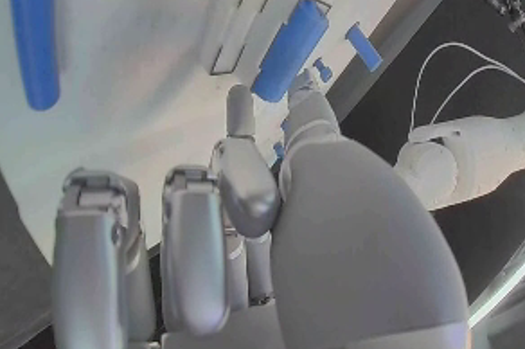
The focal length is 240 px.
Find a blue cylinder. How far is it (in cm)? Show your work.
Pixel: (293, 47)
Endpoints: (275, 40), (306, 60)
Size in pixels = √((306 - 275)² + (60 - 40)²) = 37 px
Real size ≈ 2.2 cm
Depth = focal length · real size / size in pixels = 240 · 2.2 / 37 = 14.3 cm
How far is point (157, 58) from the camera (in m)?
0.108
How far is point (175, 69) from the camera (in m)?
0.123
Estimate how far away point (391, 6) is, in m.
0.288
